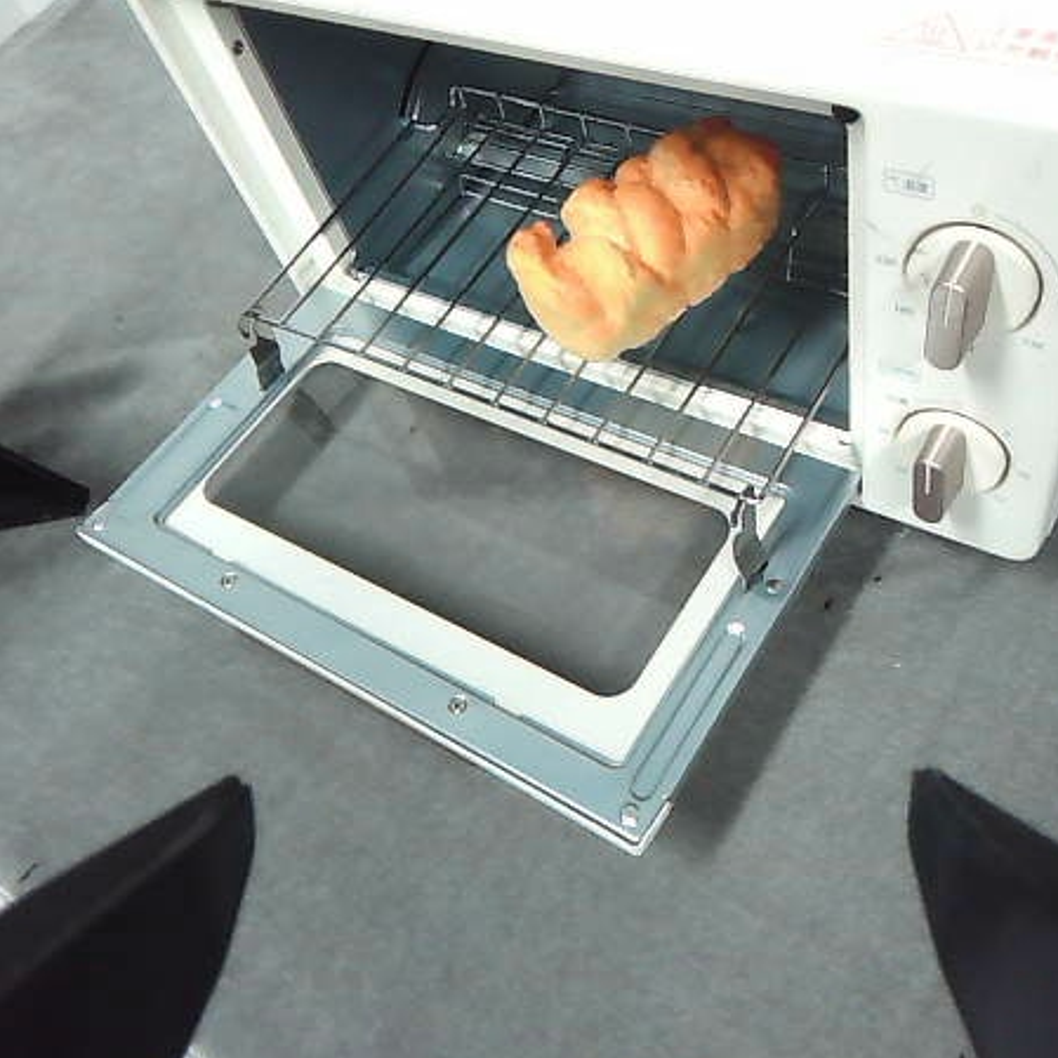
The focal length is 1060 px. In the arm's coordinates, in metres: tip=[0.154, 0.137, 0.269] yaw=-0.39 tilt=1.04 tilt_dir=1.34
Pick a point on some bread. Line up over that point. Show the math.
Bread: at (644, 234)
Where the gripper would land: below the picture
Gap right in the picture ≈ -0.010 m
Gap up in the picture ≈ 0.268 m
Picture right, in the arm's axes = (cos(yaw), sin(yaw)) = (cos(-0.39), sin(-0.39)) = (0.925, -0.380)
Picture up, in the arm's axes = (-sin(yaw), cos(yaw)) = (0.380, 0.925)
Move = gap right × picture right + gap up × picture up = -0.010 × (0.925, -0.380) + 0.268 × (0.380, 0.925) = (0.093, 0.252) m
Goal = tip + move = (0.154, 0.137) + (0.093, 0.252) = (0.247, 0.389) m
Distance to move = √(0.093² + 0.252²) = 0.269 m
Lined up before moving (within 0.02 m)? 0.269 ≥ 0.02, so no
